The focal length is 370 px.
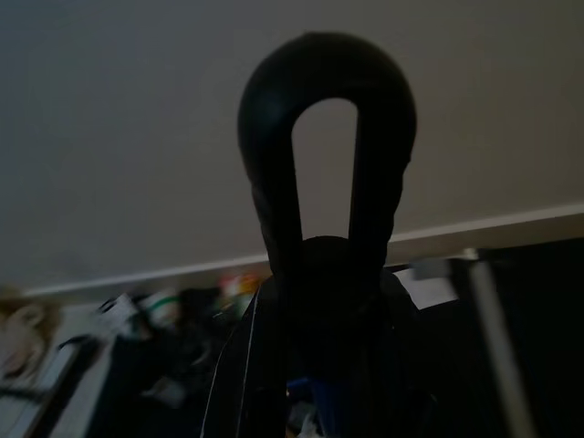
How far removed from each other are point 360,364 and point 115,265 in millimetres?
973

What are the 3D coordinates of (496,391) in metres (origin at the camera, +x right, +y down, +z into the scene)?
(0.354, 0.305, 0.626)

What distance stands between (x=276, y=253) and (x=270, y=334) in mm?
17

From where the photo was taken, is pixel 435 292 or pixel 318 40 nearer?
pixel 318 40

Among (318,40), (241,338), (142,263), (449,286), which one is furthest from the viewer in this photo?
(142,263)

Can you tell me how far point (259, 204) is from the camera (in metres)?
0.067

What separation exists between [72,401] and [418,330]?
1.107 meters

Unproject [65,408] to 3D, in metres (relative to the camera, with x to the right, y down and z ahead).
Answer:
(-0.556, 0.482, 0.910)

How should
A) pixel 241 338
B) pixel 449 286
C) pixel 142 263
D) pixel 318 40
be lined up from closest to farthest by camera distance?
pixel 318 40
pixel 241 338
pixel 449 286
pixel 142 263

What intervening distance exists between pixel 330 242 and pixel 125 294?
1078 millimetres

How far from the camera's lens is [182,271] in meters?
0.924

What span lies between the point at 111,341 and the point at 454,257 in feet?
2.910

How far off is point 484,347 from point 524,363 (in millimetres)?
63

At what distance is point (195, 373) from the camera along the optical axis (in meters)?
0.834

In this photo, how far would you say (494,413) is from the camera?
0.610 m

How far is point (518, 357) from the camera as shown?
646mm

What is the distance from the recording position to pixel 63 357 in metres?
1.008

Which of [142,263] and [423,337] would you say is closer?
[423,337]

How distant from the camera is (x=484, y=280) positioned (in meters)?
0.747

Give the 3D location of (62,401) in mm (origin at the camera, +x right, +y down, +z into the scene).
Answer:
(-569, 469, 920)

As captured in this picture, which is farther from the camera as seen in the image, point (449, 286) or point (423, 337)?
point (449, 286)

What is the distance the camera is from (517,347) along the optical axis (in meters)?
0.656

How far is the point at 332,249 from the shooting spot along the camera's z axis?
0.084 meters
